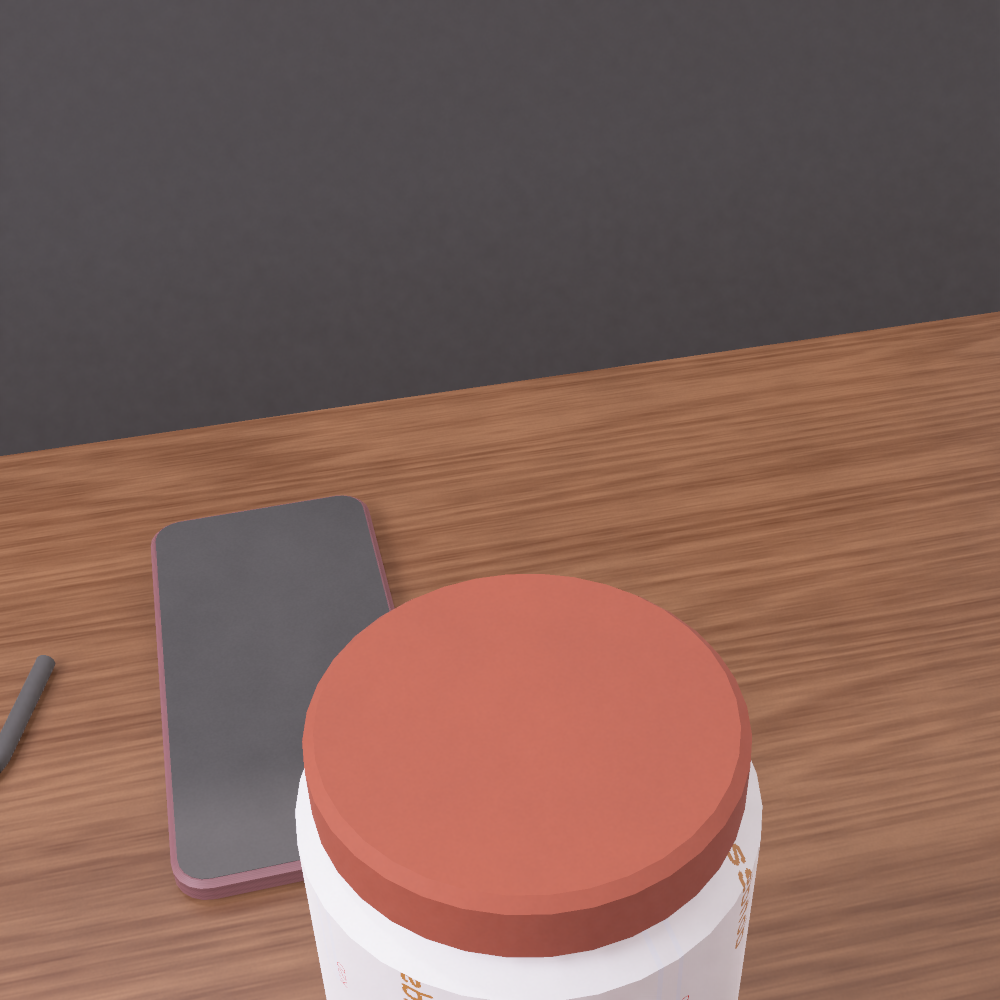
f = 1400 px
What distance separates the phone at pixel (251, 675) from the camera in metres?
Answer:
~0.436 metres
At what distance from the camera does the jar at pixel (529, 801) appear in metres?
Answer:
~0.221 metres
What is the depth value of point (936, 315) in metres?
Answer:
~0.898 metres
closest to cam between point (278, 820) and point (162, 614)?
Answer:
point (278, 820)
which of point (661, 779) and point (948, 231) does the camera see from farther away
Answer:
point (948, 231)
